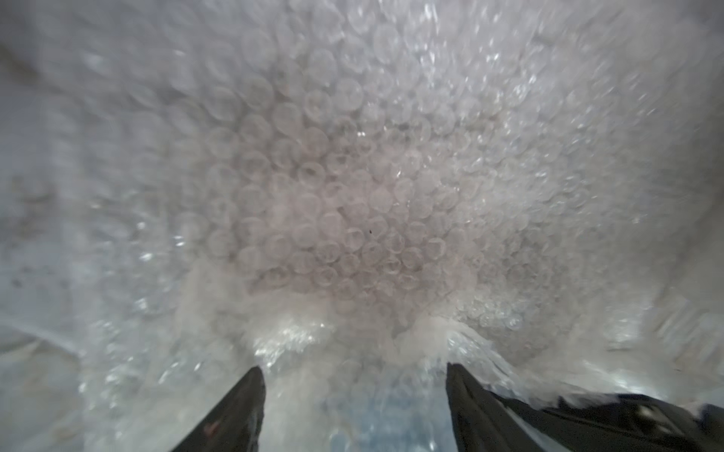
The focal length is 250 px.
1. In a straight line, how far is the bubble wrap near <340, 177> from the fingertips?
6.8 cm
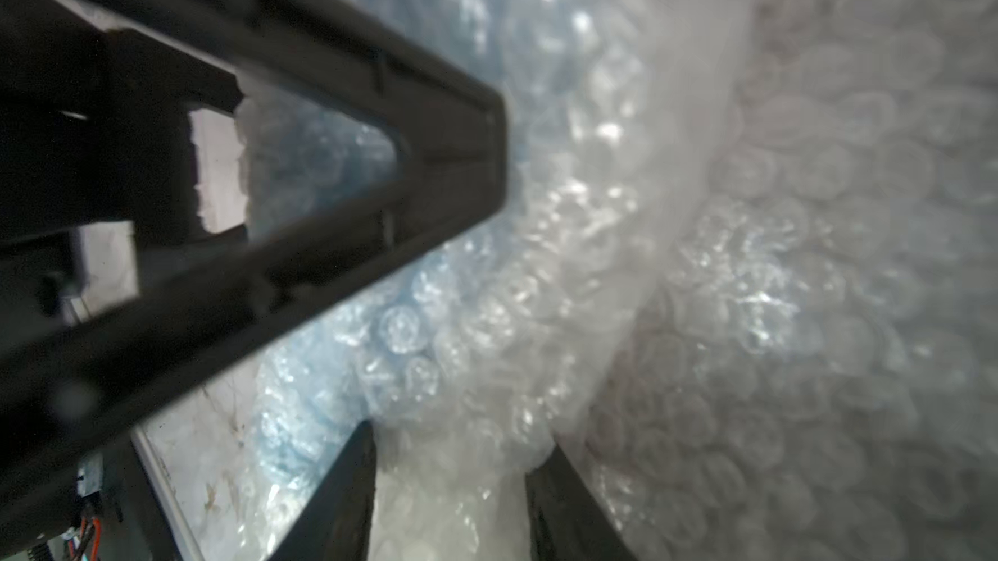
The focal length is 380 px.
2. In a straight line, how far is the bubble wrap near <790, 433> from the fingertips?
6.9 cm
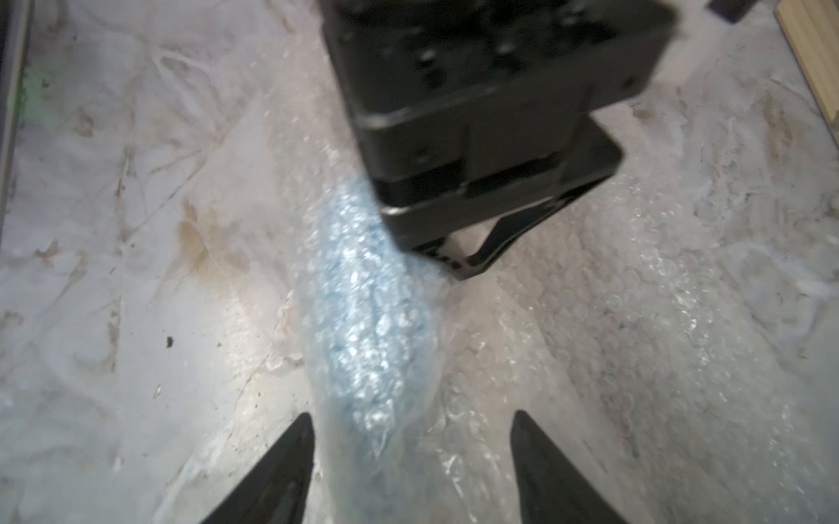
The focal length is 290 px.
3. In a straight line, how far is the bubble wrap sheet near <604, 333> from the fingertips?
13.2 cm
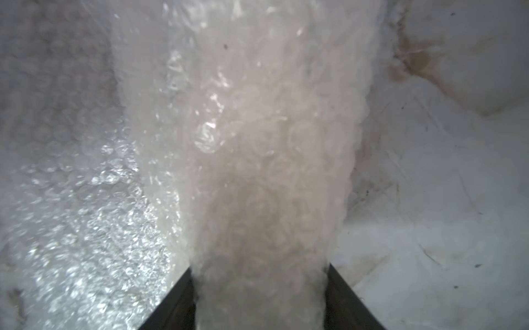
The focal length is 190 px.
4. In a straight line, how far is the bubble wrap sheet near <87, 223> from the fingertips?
13.7 cm
